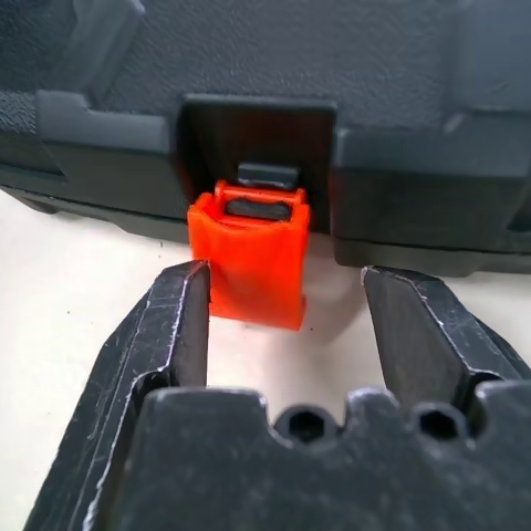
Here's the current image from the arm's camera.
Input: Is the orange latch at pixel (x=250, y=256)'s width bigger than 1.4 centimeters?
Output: Yes
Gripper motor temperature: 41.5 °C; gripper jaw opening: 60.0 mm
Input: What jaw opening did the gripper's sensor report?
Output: The sensor reported a jaw opening of 60.0 mm.
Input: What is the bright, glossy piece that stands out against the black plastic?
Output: It is a latch on the front of a case.
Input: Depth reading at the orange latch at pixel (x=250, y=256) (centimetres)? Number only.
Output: 10.2
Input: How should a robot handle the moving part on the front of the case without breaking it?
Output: Grip it gently by its sides and swing it on its hinge rather than twisting or yanking it.
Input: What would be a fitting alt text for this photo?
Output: A robot gripper's dark jaws reach toward an orange latch on a black plastic case.
